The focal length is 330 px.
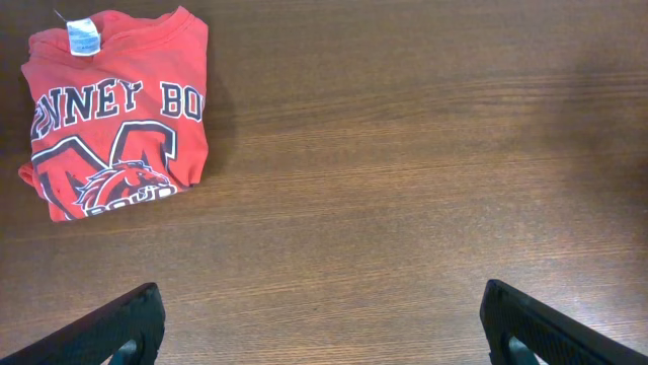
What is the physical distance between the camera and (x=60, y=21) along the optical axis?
41.5cm

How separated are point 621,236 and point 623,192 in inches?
1.95

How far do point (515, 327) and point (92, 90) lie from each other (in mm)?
381

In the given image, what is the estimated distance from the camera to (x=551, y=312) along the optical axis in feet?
0.236

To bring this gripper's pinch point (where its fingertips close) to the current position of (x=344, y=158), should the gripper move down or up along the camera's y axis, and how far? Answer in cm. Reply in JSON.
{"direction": "up", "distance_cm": 6.0}

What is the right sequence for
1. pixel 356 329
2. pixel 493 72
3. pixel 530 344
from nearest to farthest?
pixel 530 344
pixel 356 329
pixel 493 72

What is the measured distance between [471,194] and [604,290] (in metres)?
0.148

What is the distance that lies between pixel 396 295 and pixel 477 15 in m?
0.362

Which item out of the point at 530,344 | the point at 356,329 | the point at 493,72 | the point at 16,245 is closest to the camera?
the point at 530,344

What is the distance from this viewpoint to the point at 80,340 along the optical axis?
2.53 inches

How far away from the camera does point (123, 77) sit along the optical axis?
327mm

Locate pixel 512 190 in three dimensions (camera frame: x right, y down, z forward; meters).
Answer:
(0.196, 0.007, 0.341)

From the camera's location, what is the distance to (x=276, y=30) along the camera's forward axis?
41.0cm

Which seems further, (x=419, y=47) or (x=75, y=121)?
(x=419, y=47)

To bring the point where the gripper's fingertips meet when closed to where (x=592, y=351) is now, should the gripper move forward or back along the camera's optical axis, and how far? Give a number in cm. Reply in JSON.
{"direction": "back", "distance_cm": 3.7}

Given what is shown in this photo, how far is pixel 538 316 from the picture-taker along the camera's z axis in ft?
0.235

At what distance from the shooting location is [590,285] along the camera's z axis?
0.309 meters

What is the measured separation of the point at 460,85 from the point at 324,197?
20.9 centimetres

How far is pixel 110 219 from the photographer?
33.0 cm

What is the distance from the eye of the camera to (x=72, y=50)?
0.345 meters

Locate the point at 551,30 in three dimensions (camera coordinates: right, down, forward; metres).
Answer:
(0.286, -0.192, 0.411)

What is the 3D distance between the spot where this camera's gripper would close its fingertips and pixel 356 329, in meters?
0.227

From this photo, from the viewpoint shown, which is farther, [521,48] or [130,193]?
[521,48]

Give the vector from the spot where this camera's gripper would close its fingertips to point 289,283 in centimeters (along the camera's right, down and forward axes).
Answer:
(-3.3, 6.1, 21.5)

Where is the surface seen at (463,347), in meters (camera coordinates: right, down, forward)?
(0.124, 0.147, 0.292)

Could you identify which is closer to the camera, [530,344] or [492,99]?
[530,344]

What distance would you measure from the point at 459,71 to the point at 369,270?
25.7 centimetres
